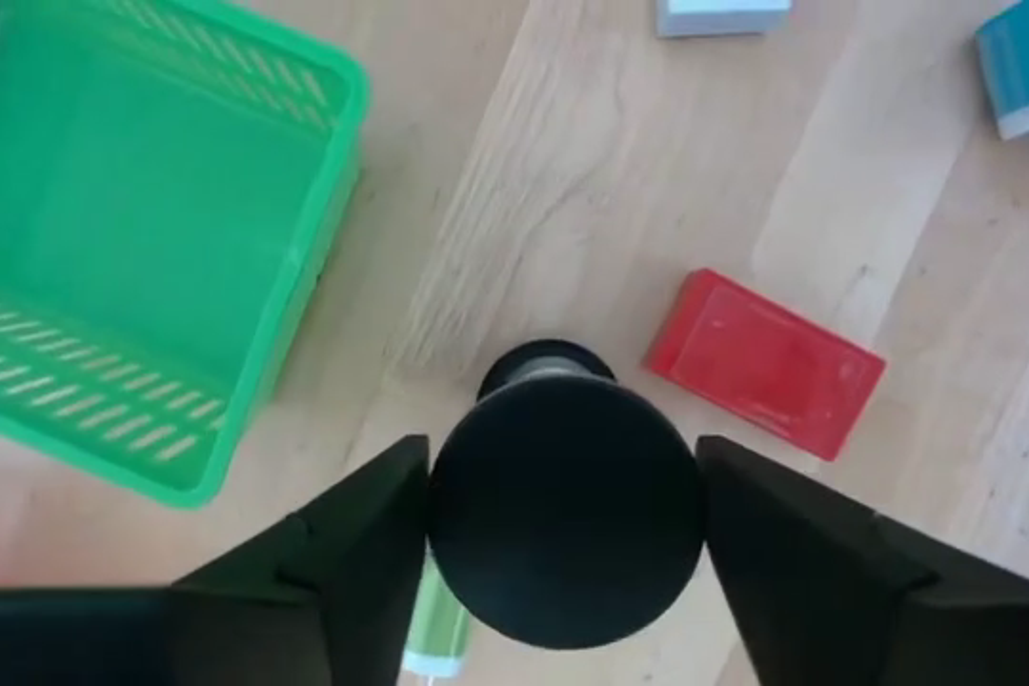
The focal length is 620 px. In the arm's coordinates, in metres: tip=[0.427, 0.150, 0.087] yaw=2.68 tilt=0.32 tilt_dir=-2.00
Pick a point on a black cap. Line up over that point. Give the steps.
Black cap: pixel (561, 515)
Going straight down, the gripper lands at: (561, 457)
Error right in the picture ≈ 0.000 m
Error up in the picture ≈ -0.006 m
Picture right, in the arm's axes = (cos(yaw), sin(yaw)) = (cos(2.68), sin(2.68)) = (-0.895, 0.445)
Picture up, in the arm's axes = (-sin(yaw), cos(yaw)) = (-0.445, -0.895)
Move = error right × picture right + error up × picture up = 0.000 × (-0.895, 0.445) + (-0.006) × (-0.445, -0.895) = (0.003, 0.005) m
Goal = tip + move = (0.427, 0.150) + (0.003, 0.005) = (0.430, 0.155) m
Length of the move = √(0.003² + 0.005²) = 0.006 m
Lined up already (within 0.02 m)? 0.006 < 0.02, so yes
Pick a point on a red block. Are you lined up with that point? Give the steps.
Red block: pixel (765, 363)
Going straight down, the gripper lands at: (561, 457)
Error right in the picture ≈ 0.065 m
Error up in the picture ≈ 0.013 m
Picture right, in the arm's axes = (cos(yaw), sin(yaw)) = (cos(2.68), sin(2.68)) = (-0.895, 0.445)
Picture up, in the arm's axes = (-sin(yaw), cos(yaw)) = (-0.445, -0.895)
Move = error right × picture right + error up × picture up = 0.065 × (-0.895, 0.445) + 0.013 × (-0.445, -0.895) = (-0.064, 0.017) m
Goal = tip + move = (0.427, 0.150) + (-0.064, 0.017) = (0.363, 0.167) m
Length of the move = √((-0.064)² + 0.017²) = 0.066 m
Lined up (within 0.02 m)? 0.066 ≥ 0.02, so no
